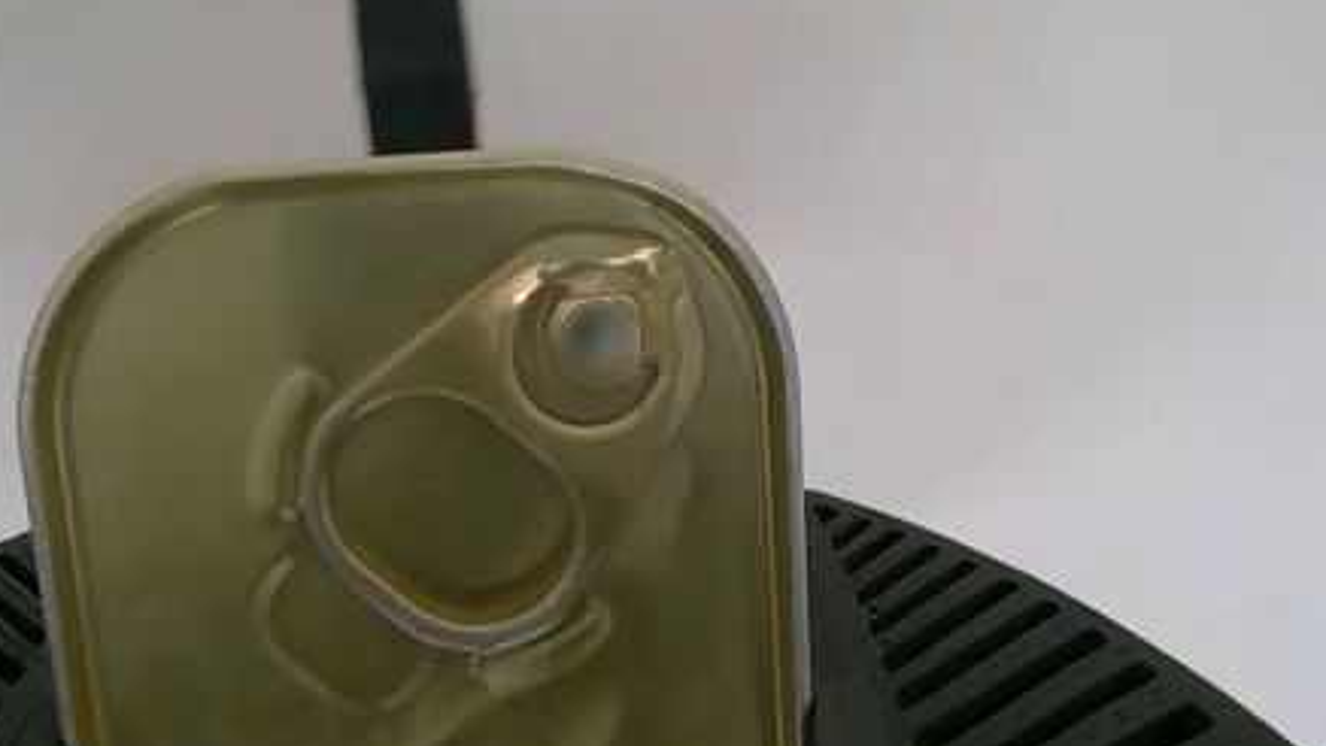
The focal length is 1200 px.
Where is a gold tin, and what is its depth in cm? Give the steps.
Position in the image: (417, 501)
Endpoints: (60, 667), (800, 663)
Apparent size = sqrt((800 - 60)^2 + (667 - 663)^2) = 740 px
Physical size ≈ 5.3 cm
Distance from the camera = focal length * physical size / apparent size = 1200 * 5.3 / 740 = 8.6 cm
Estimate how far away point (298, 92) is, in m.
0.20
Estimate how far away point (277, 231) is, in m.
0.08
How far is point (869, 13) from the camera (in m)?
0.21
